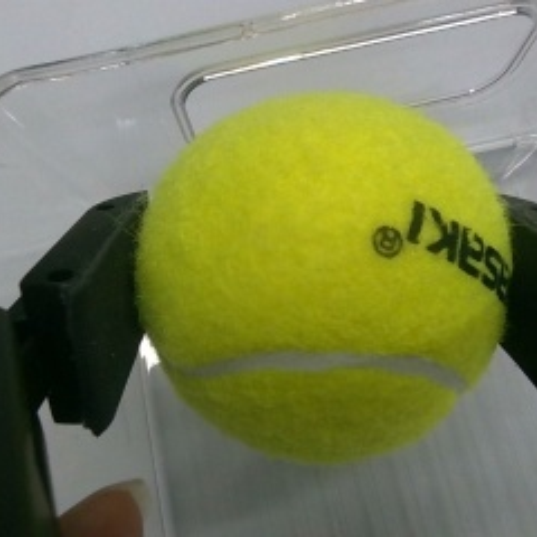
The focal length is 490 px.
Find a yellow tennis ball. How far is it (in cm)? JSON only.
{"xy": [325, 253], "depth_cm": 7.4}
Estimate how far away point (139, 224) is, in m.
0.098
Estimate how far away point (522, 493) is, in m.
0.134
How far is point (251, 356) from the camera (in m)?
0.079
